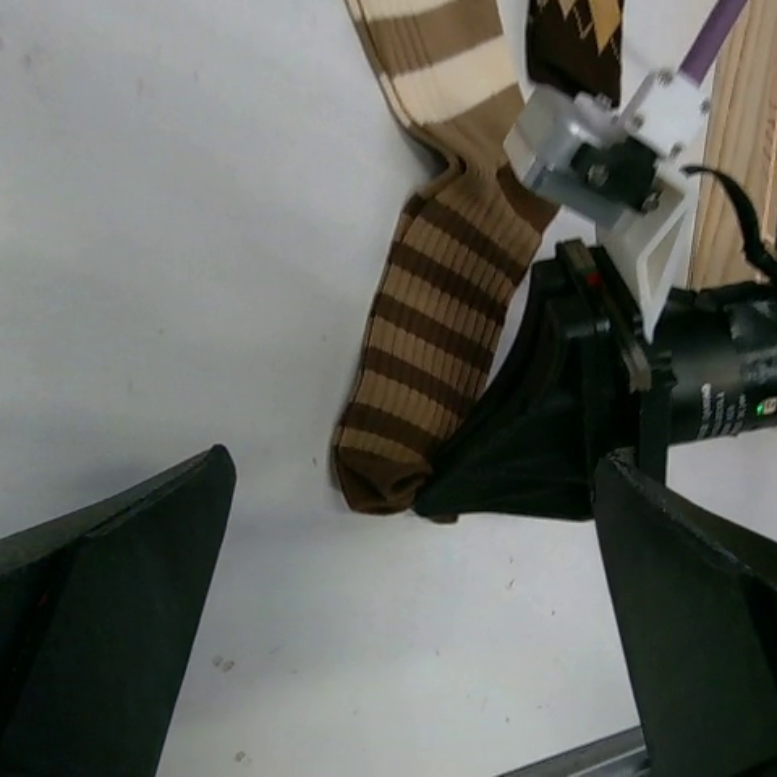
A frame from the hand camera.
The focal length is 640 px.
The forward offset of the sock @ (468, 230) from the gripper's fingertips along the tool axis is 16.5 cm.
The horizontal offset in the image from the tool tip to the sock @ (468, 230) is 1.9 cm right.
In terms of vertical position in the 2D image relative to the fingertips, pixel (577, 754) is further down.
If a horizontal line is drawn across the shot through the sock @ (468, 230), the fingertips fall below it.
